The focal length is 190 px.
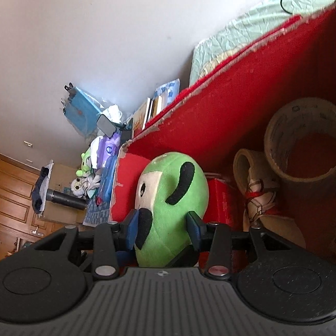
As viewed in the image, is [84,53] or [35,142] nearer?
[84,53]

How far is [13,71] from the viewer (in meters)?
0.58

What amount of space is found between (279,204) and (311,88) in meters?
0.11

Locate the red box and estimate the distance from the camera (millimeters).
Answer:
(227, 124), 185 millimeters

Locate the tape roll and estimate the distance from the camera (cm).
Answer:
[310, 139], 16.4 cm

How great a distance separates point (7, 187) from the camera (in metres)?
1.76

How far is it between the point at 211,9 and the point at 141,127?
38.0 cm

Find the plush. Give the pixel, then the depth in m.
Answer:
(170, 204), 0.139 m

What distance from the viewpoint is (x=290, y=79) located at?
12.7cm

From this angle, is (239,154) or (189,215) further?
(239,154)

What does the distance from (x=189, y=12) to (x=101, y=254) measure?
0.55 metres

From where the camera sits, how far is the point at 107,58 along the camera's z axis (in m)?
0.56

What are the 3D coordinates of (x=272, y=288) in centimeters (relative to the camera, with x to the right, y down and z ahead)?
(3.2, 3.7, 4.4)

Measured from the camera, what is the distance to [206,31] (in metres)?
0.43

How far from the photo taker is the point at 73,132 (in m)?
1.05

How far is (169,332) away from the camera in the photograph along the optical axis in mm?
33

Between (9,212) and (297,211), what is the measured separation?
8.775ft

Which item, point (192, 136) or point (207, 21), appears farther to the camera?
point (207, 21)

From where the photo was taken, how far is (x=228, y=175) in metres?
0.23

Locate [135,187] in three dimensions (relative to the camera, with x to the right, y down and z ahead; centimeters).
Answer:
(-3.9, 2.4, 23.0)
